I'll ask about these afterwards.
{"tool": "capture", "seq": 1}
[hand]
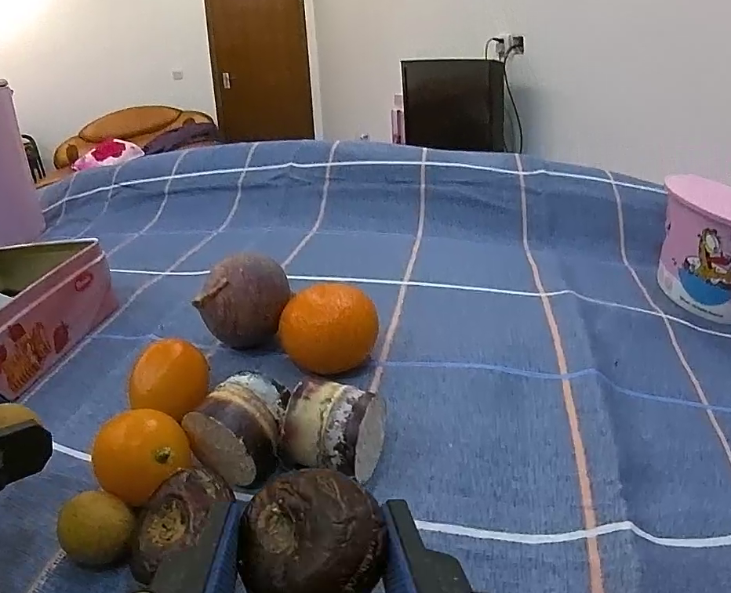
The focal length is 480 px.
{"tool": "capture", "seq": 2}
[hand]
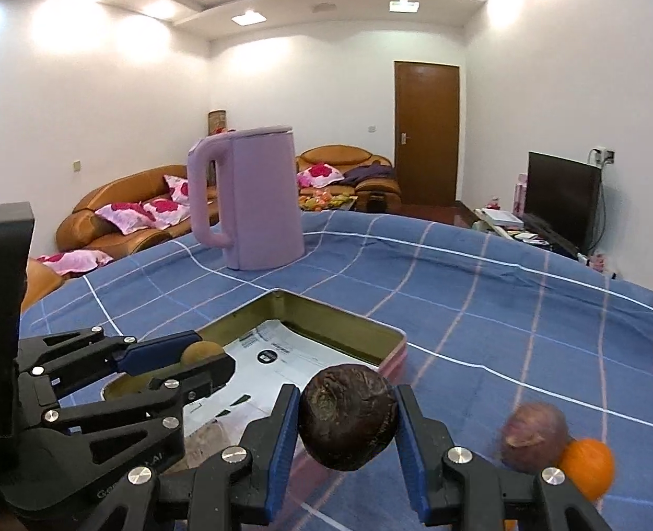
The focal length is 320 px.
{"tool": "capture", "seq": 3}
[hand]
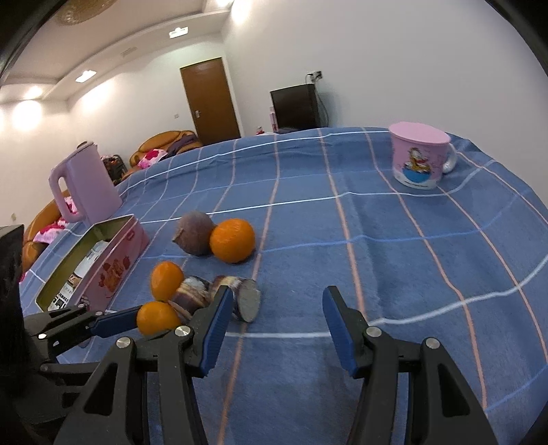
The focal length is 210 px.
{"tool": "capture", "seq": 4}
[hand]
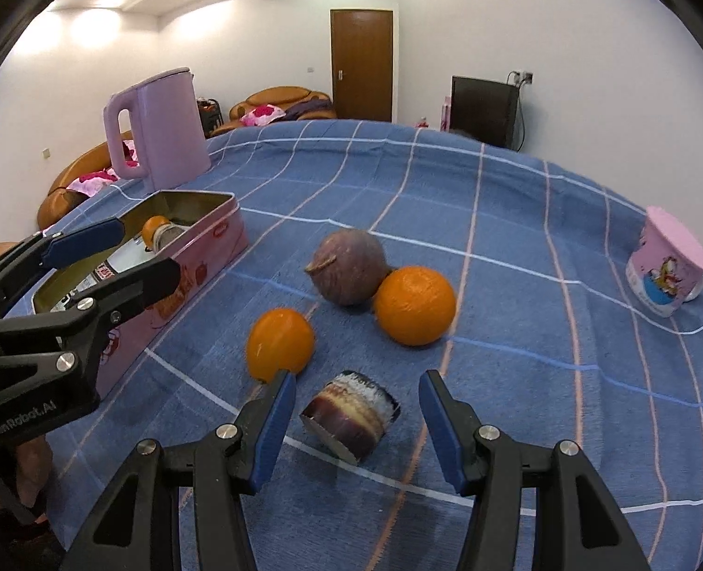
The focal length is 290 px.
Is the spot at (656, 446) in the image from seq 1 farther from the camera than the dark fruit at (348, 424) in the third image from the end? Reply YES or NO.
YES
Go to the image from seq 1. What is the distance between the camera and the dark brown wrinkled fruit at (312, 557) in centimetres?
9.1 centimeters
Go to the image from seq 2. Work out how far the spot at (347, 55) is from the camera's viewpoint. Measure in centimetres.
368.3 centimeters
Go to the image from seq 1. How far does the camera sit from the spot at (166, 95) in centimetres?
381.2 centimeters
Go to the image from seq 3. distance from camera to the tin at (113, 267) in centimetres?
20.5 centimeters
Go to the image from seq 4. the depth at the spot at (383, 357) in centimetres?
15.5 centimeters
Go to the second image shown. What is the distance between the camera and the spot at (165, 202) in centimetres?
252.5 centimeters
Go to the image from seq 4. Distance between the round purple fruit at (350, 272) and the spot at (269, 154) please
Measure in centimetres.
35.2 centimeters
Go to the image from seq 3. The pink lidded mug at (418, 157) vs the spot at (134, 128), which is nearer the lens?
the pink lidded mug at (418, 157)
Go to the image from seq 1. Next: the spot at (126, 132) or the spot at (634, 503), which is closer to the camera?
the spot at (634, 503)
